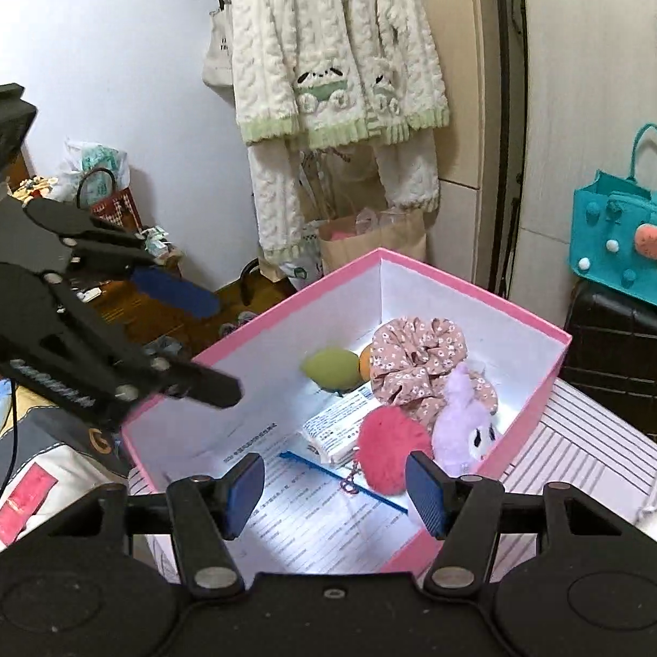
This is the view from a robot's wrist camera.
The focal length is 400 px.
<question>Right or left? Which way must the pink box located at column 549, row 375 be moved for it to appear horizontally centred in the photo?</question>
<answer>left</answer>
<question>Would carrying the green sponge to the pink box located at column 549, row 375 move it farther from the camera or closer to the camera?</question>
<answer>closer</answer>
<question>Pretend the robot grabs the pink box located at column 549, row 375 and brings it to the floral scrunchie. Does the gripper carry it left or right in the frame?</question>
<answer>left</answer>
<question>Find the pink box located at column 549, row 375 in the image. Is the red pompom to the right or left of it?</question>
<answer>left</answer>
<question>is the green sponge less than 64 mm across
Answer yes or no.</question>
<answer>yes</answer>
